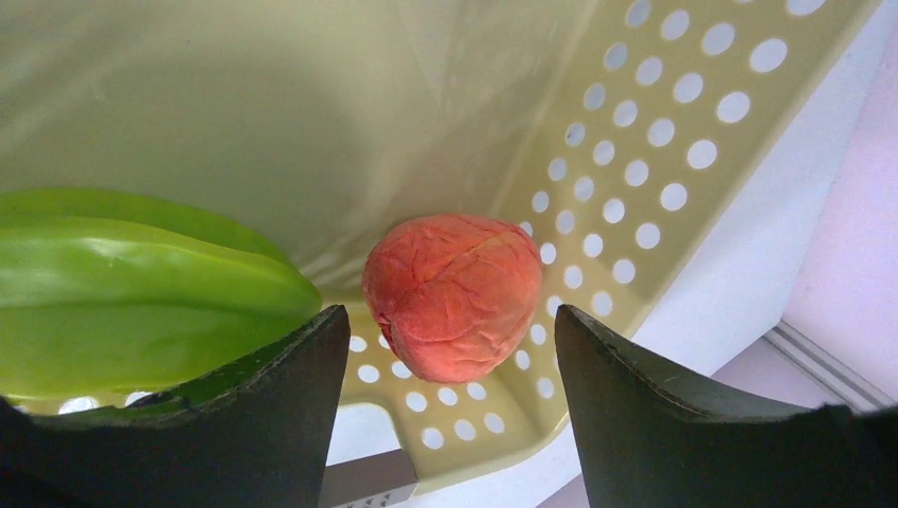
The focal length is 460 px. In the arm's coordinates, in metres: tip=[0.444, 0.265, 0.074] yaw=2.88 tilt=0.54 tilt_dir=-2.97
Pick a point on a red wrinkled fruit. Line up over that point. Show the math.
Red wrinkled fruit: pixel (453, 269)
Going straight down, the gripper lands at: (451, 308)
Gap right in the image ≈ 0.005 m
Gap up in the image ≈ 0.009 m
Image right, in the arm's axes = (cos(yaw), sin(yaw)) = (cos(2.88), sin(2.88)) = (-0.966, 0.259)
Image up, in the arm's axes = (-sin(yaw), cos(yaw)) = (-0.259, -0.966)
Move = gap right · image right + gap up · image up = 0.005 · (-0.966, 0.259) + 0.009 · (-0.259, -0.966) = (-0.007, -0.007) m
New position = tip + move = (0.444, 0.265) + (-0.007, -0.007) = (0.437, 0.258) m
Distance to move = √((-0.007)² + (-0.007)²) = 0.010 m
Lined up before moving (within 0.02 m)? 0.010 < 0.02, so yes
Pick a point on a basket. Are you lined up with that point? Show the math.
Basket: pixel (578, 119)
Going straight down, the gripper lands at: (451, 308)
Gap right in the image ≈ 0.072 m
Gap up in the image ≈ 0.040 m
Image right, in the arm's axes = (cos(yaw), sin(yaw)) = (cos(2.88), sin(2.88)) = (-0.966, 0.259)
Image up, in the arm's axes = (-sin(yaw), cos(yaw)) = (-0.259, -0.966)
Move = gap right · image right + gap up · image up = 0.072 · (-0.966, 0.259) + 0.040 · (-0.259, -0.966) = (-0.080, -0.020) m
New position = tip + move = (0.444, 0.265) + (-0.080, -0.020) = (0.364, 0.245) m
Distance to move = √((-0.080)² + (-0.020)²) = 0.082 m
Lined up (within 0.02 m)? 0.082 ≥ 0.02, so no
